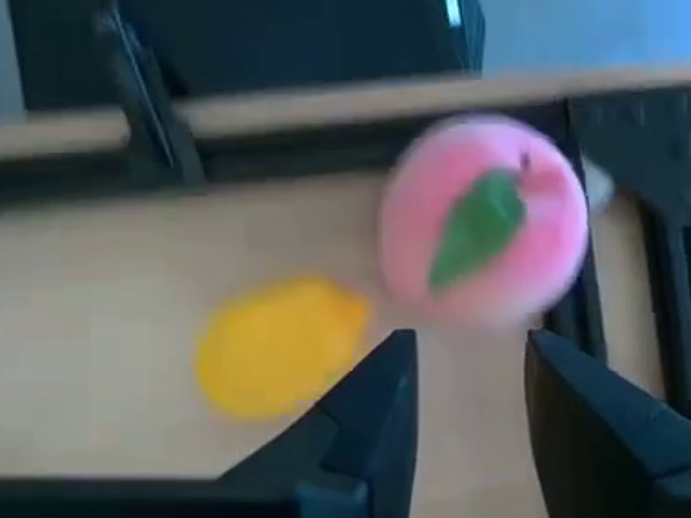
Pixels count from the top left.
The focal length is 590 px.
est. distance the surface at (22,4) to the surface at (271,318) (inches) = 22
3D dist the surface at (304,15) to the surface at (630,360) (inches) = 19
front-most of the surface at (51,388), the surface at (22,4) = surface at (51,388)
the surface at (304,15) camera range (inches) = 24
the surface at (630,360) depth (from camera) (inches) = 10
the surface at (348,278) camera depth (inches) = 10
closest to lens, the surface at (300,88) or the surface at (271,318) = surface at (271,318)
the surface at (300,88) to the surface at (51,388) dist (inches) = 16
